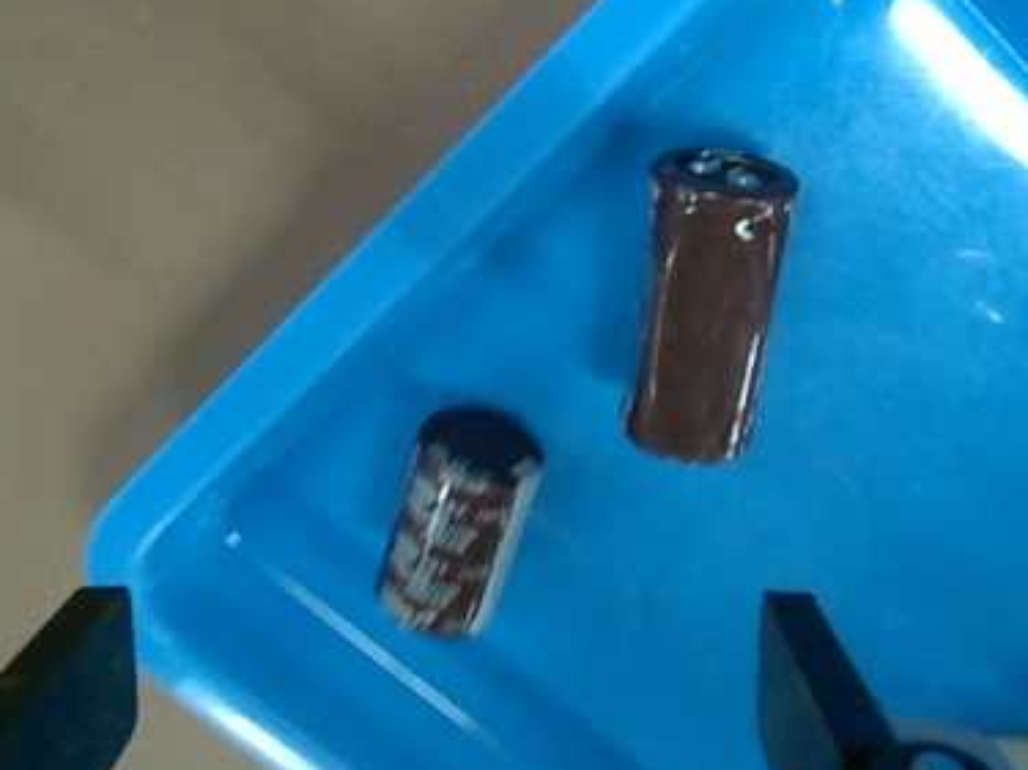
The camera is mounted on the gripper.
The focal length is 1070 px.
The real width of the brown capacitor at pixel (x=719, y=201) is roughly 2.5 cm.
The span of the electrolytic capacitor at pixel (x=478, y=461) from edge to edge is 2.6 cm.
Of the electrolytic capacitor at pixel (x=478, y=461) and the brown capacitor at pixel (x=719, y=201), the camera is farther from the electrolytic capacitor.
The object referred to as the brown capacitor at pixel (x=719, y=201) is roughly 6.5 cm long.
